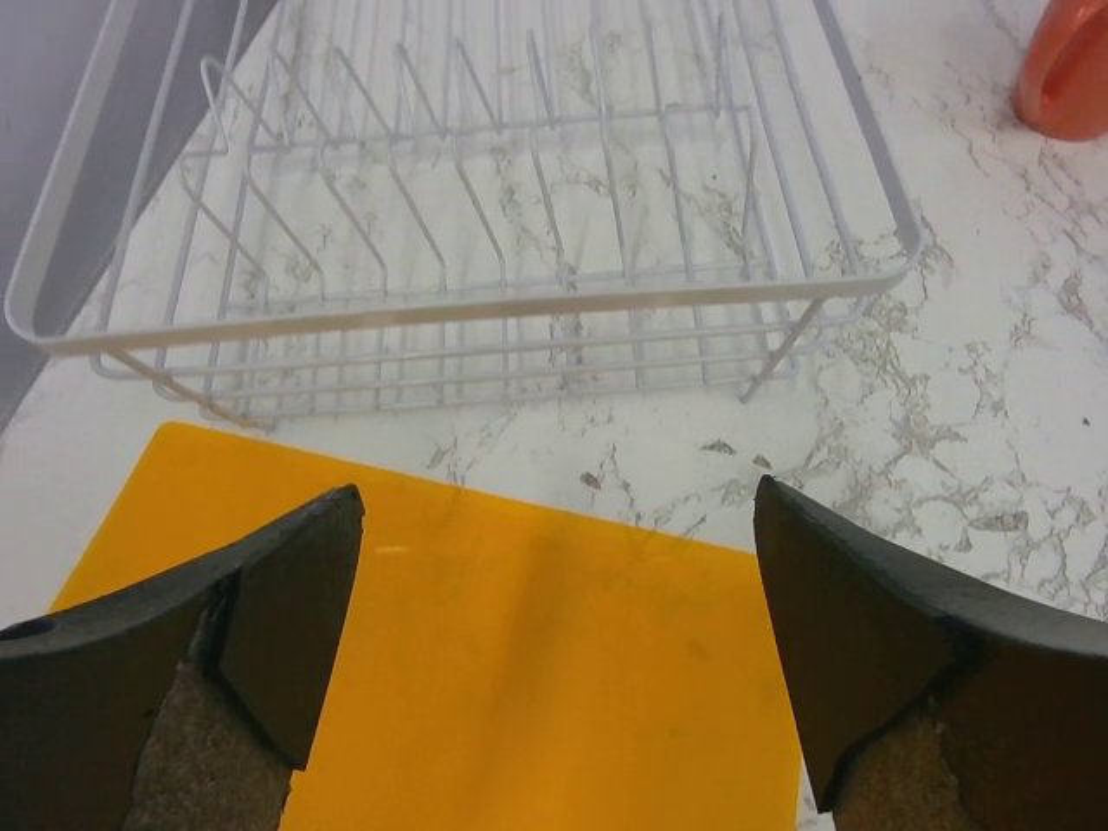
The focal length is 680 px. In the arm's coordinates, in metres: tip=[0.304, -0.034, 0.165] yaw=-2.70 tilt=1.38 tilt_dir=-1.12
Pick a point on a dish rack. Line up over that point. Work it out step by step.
Dish rack: pixel (428, 199)
Spot straight below the gripper: (568, 636)
Offset right in the picture ≈ -0.080 m
Offset up in the picture ≈ 0.241 m
Picture right, in the arm's axes = (cos(yaw), sin(yaw)) = (cos(-2.70), sin(-2.70)) = (-0.904, -0.427)
Picture up, in the arm's axes = (-sin(yaw), cos(yaw)) = (0.427, -0.904)
Move = offset right · picture right + offset up · picture up = -0.080 · (-0.904, -0.427) + 0.241 · (0.427, -0.904) = (0.175, -0.184) m
New position = tip + move = (0.304, -0.034) + (0.175, -0.184) = (0.479, -0.218) m
Length of the move = √(0.175² + (-0.184)²) = 0.254 m
Lined up to begin with (within 0.02 m)? 0.254 ≥ 0.02, so no
